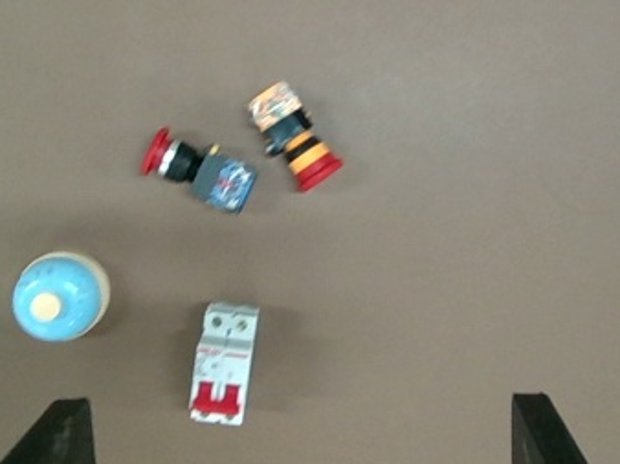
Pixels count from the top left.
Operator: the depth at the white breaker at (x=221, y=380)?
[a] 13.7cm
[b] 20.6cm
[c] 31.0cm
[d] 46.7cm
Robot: [d] 46.7cm
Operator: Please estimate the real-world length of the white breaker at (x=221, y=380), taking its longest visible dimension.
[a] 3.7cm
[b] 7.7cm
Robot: [b] 7.7cm
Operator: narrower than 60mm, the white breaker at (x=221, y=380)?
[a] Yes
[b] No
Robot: [a] Yes
